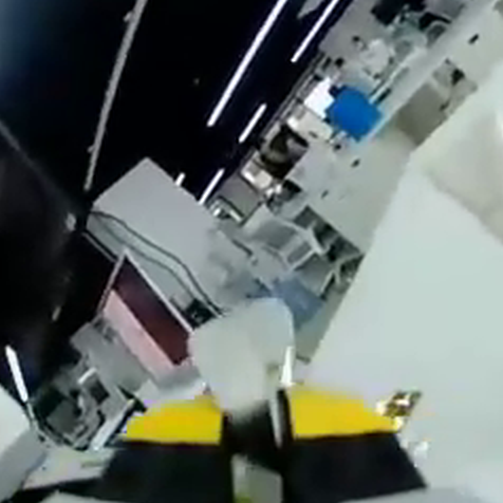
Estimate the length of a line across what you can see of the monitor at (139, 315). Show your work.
Real size ≈ 21.5 cm
Edge pixels: (110, 281), (182, 365)
Apparent size = sqrt((182 - 110)^2 + (365 - 281)^2) = 111 px
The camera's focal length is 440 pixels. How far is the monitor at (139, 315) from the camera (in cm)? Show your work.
Depth = focal length * real size / apparent size = 440 * 21.5 / 111 = 85.2 cm
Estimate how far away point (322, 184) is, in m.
3.237
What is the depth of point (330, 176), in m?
3.129
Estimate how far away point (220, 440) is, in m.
0.089
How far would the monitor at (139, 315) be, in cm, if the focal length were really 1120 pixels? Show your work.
Depth = focal length * real size / apparent size = 1120 * 21.5 / 111 = 216.9 cm
